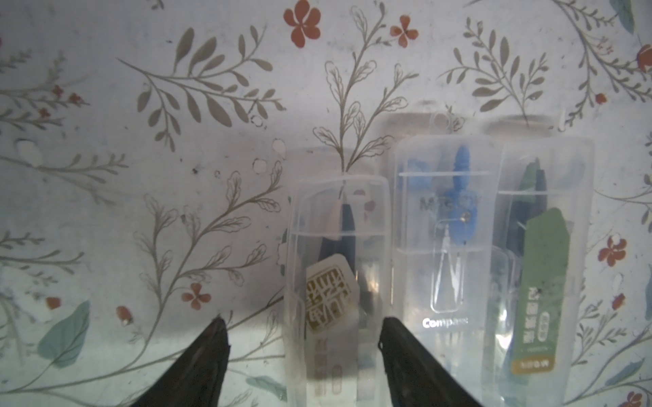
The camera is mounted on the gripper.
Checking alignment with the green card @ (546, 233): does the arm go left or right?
right
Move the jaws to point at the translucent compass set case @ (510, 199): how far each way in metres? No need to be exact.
0.09 m to the right / 0.04 m up
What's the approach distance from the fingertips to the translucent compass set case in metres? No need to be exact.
roughly 0.03 m
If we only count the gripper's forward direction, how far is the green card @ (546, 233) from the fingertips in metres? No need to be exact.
roughly 0.02 m
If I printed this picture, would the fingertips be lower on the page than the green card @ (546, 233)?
yes
